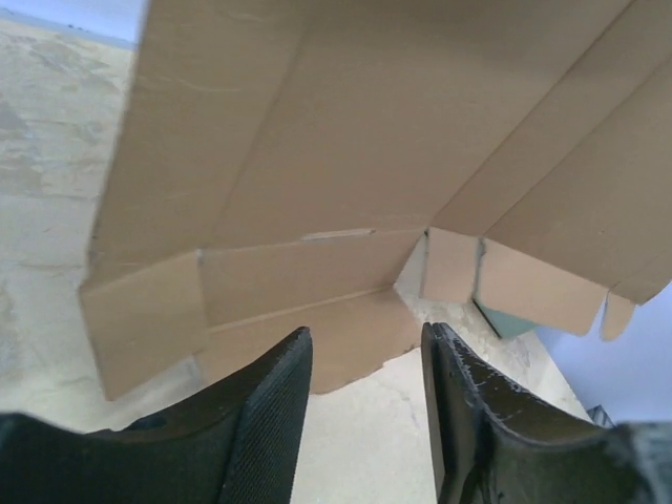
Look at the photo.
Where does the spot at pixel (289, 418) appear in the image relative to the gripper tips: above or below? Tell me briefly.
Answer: The spot at pixel (289, 418) appears below the gripper tips in the image.
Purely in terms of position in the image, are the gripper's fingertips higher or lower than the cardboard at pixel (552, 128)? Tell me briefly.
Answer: The gripper's fingertips are lower in the image.
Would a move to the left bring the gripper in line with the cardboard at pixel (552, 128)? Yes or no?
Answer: No
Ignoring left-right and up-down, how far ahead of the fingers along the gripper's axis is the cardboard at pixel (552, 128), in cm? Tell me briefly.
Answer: 17.9 cm forward.
